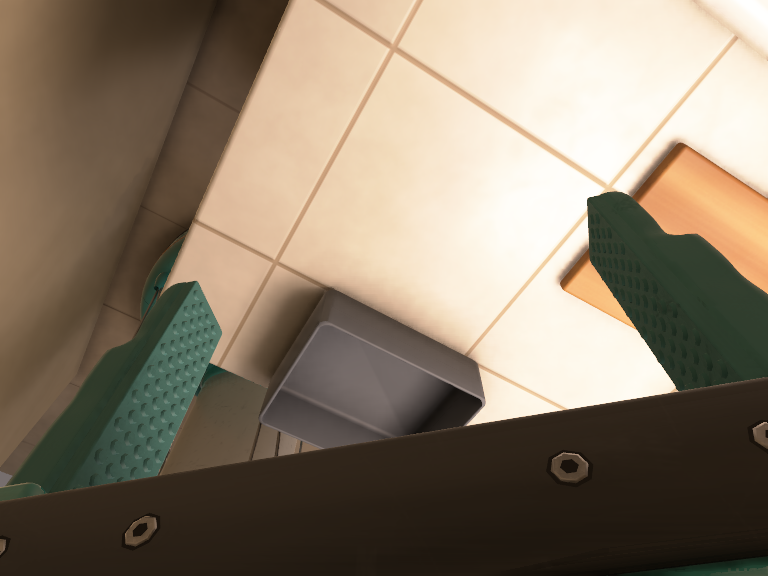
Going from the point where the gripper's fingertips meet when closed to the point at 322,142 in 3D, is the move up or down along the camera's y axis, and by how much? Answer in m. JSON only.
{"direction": "up", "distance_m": 0.096}

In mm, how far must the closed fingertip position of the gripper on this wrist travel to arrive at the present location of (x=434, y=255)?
261

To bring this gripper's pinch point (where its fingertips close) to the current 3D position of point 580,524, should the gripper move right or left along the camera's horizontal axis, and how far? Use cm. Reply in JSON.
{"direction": "right", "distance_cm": 1.7}

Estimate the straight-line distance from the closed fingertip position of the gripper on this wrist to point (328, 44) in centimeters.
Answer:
24.1

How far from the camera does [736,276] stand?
9.8 cm

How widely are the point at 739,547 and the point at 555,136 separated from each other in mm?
351

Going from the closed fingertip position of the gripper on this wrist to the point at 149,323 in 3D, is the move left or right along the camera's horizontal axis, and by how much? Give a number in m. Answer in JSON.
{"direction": "left", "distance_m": 0.063}

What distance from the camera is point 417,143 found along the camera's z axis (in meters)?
0.367

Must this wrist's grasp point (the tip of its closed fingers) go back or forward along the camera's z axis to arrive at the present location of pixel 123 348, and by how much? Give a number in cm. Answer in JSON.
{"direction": "back", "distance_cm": 2.5}

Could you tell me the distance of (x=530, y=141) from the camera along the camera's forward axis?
364mm

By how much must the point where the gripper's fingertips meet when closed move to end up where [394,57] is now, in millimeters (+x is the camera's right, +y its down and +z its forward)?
(5, -143, 187)

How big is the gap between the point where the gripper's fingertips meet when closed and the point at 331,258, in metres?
0.265

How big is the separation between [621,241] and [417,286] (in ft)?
1.006

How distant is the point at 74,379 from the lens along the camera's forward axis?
1.664m

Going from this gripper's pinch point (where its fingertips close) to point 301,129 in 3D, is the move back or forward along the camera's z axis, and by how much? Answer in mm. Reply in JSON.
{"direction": "forward", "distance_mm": 212}

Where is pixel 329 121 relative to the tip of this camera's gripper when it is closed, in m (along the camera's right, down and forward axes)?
(-0.039, -0.109, 0.208)

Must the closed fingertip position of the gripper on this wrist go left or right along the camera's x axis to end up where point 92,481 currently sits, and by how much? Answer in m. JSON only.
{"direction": "left", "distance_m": 0.056}

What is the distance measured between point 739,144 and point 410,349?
272 millimetres

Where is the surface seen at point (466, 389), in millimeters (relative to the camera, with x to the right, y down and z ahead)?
(64, 79, 413)

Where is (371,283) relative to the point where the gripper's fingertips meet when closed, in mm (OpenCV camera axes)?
(-12, 2, 272)
